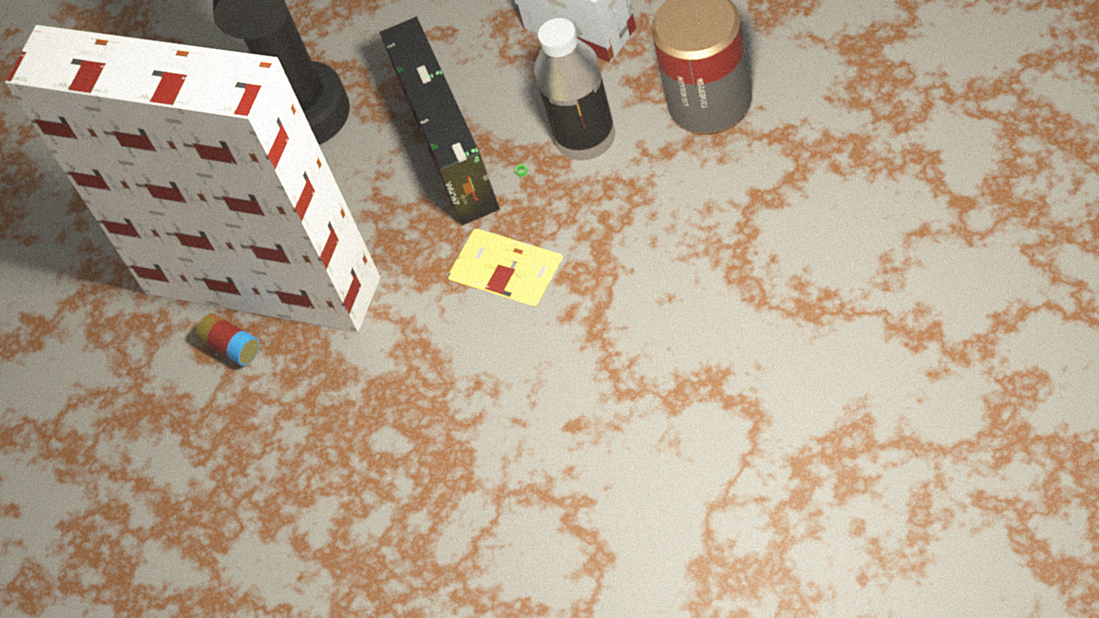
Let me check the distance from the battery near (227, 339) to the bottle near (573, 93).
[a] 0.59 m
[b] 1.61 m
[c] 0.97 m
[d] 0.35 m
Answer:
d
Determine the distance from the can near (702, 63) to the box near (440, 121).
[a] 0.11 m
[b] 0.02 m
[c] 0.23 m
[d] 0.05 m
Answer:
c
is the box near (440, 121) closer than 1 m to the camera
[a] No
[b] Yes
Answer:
a
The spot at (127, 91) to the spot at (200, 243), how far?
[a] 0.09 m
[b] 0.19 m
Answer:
b
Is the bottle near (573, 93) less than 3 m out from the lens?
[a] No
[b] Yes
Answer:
b
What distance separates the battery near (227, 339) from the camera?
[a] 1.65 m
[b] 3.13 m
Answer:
a
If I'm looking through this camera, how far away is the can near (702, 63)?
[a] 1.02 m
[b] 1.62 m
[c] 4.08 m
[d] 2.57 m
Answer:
b
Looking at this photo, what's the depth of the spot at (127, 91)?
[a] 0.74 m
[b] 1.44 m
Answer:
b
